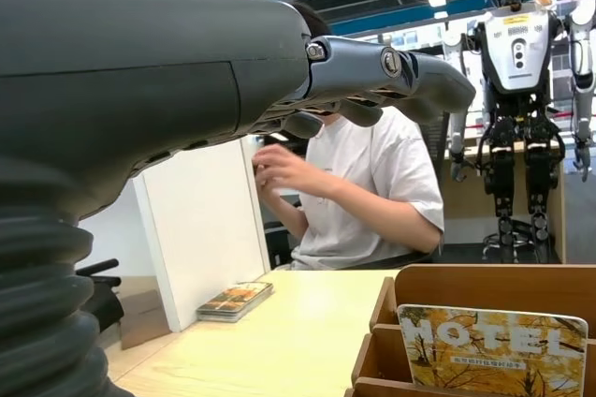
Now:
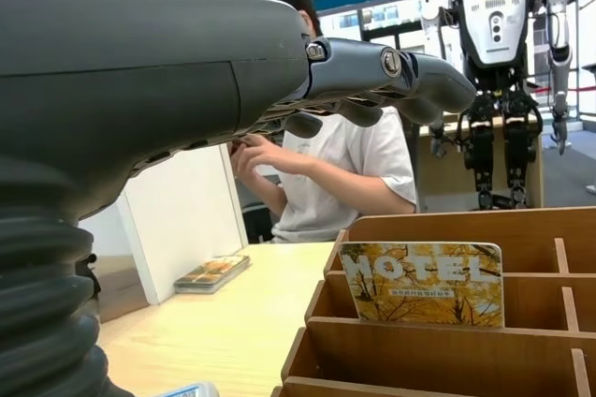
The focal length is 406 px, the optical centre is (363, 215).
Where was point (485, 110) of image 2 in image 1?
[506, 136]
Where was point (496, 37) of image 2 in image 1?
[518, 64]
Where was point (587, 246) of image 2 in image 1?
out of view
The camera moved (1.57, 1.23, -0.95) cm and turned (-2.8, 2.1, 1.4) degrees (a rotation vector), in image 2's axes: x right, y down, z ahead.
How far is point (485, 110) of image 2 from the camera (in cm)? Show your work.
Same point in image 1: (506, 136)
Lens distortion: small
Without the rotation = (506, 136) rotated by (2.8, -2.1, -1.4) degrees = (489, 113)
Parallax in x = 489 - 485 = 4 px, too small to triangulate
Depth ≈ 165.5 cm
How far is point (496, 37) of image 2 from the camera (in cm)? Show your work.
Same point in image 1: (518, 64)
Lens distortion: small
Without the rotation = (518, 64) rotated by (2.8, -2.1, -1.4) degrees = (500, 40)
Parallax in x = 500 - 496 = 4 px, too small to triangulate
Depth ≈ 152.4 cm
